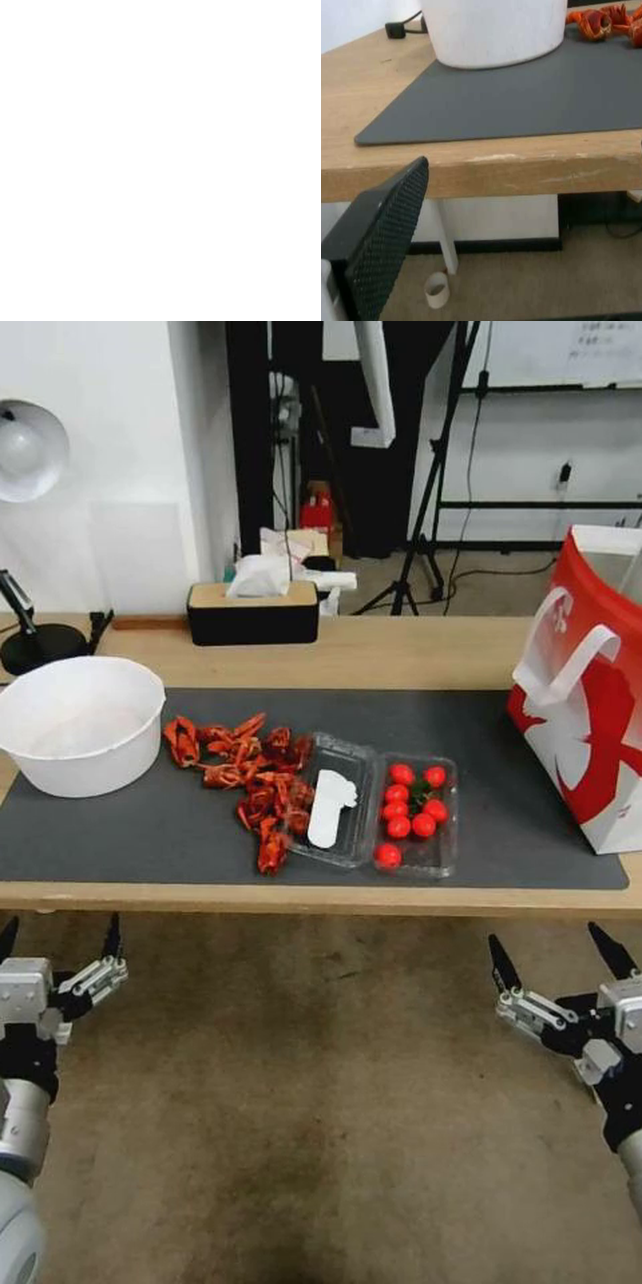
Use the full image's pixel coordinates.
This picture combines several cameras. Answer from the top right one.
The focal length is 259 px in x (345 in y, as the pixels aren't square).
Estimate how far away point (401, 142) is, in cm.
19.6
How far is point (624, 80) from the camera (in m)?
0.236
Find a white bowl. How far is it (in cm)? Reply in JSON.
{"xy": [496, 9], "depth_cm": 27.6}
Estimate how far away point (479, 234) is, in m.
1.084
